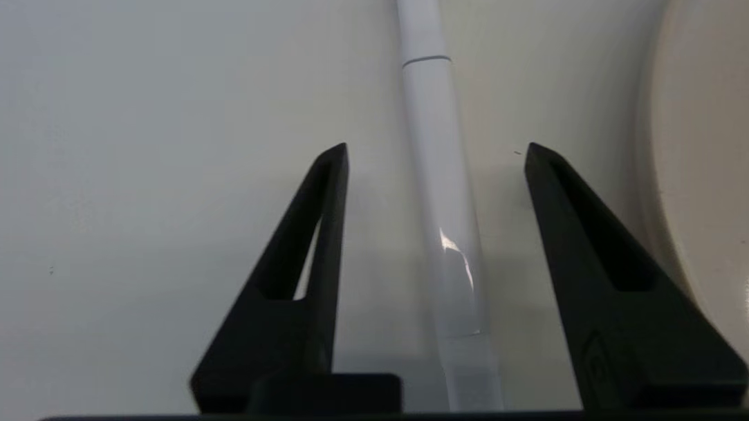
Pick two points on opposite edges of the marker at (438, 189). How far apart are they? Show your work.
Actual size: about 1.5 cm
Opposite edges: (420, 192), (469, 185)
Size in the image = sqrt((469 - 420)^2 + (192 - 185)^2) = 49 px
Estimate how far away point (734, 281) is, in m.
0.124
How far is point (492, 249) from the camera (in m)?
0.140
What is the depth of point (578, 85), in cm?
15.2
